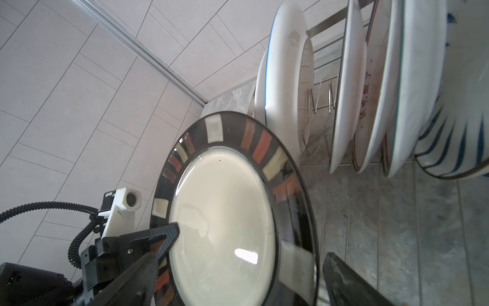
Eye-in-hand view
- On which side of the gripper's jaws does the white plate located at (352, 69) appear in the photo, left or right?
= right
- Is the gap between the gripper fingertips and the dark plate located at (240, 134) larger than 14 cm, measured in a straight line?
= no
- For the gripper to move toward the white plate located at (352, 69), is the correct image-space direction up or down?
= up
